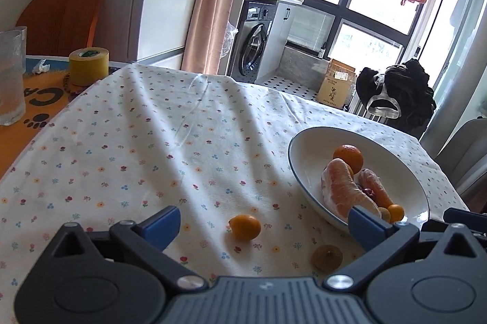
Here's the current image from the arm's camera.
**If a robot wrongly reported which side of the yellow tape roll at pixel (88, 63) the small orange at pixel (246, 227) is on, what did it report, right or left?**
left

**To push the yellow tape roll at pixel (88, 63) out of the shot without it ever being centred, should the camera turn left or right?**
right

**Which way should I push the peeled segment at pixel (341, 194) to get it closer to the small orange at pixel (246, 227): left or right, from the camera's view?**
left

**If I flick the peeled segment at pixel (341, 194) sideways toward whichever left-or-right border of the image is farthest, does it go right or left?**
left

